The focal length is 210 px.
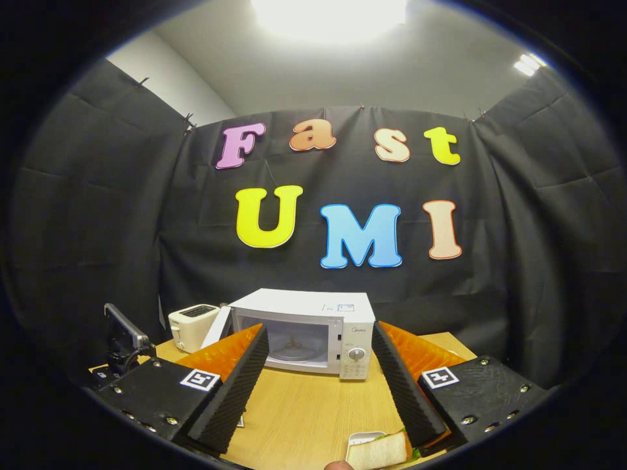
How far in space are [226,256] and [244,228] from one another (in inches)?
6.89

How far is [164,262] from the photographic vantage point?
0.938 metres

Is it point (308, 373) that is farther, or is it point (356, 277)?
point (356, 277)

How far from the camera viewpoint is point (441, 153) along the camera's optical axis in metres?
0.867

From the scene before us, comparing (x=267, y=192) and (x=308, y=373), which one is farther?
(x=267, y=192)

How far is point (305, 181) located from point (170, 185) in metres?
0.825

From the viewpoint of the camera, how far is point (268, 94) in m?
1.963

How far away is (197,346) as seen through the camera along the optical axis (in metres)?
0.539

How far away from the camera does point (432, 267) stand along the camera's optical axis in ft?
2.617

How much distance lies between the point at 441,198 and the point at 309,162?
0.655 metres

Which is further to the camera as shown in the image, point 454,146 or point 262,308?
point 454,146

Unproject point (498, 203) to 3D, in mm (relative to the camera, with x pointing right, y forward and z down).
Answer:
(914, 730, -184)

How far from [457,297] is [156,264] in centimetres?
152.1

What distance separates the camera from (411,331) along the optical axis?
757mm

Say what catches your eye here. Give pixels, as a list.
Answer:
- stand (122, 336)

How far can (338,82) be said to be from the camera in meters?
1.749

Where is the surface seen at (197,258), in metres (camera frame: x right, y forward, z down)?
(-0.577, 0.922, 0.127)

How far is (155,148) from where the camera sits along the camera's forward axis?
86.9 cm
